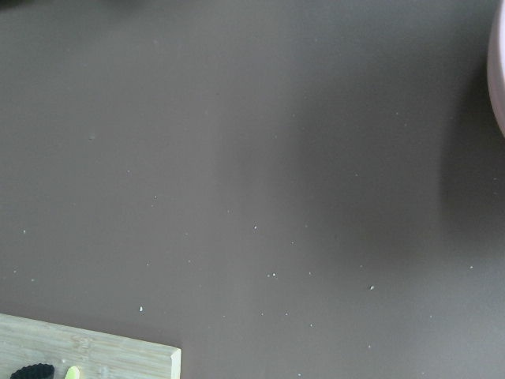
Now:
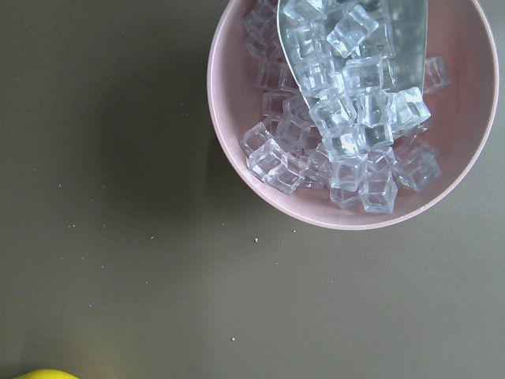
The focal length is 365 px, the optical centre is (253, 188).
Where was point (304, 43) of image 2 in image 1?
out of view
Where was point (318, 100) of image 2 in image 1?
out of view
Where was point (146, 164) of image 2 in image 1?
[356, 194]
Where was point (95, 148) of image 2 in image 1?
[293, 181]
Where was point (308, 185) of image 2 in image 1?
out of view
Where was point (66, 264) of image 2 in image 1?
[268, 322]
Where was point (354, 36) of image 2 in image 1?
out of view
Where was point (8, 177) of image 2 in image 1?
[200, 222]
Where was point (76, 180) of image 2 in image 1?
[273, 220]
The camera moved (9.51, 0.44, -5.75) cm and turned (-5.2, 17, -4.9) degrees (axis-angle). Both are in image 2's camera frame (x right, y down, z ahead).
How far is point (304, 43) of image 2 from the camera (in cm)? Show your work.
Same point in image 1: out of view, so can't triangulate
Estimated depth: about 25.2 cm
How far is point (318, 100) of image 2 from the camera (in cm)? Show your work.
Same point in image 1: out of view, so can't triangulate
Estimated depth: about 25.8 cm
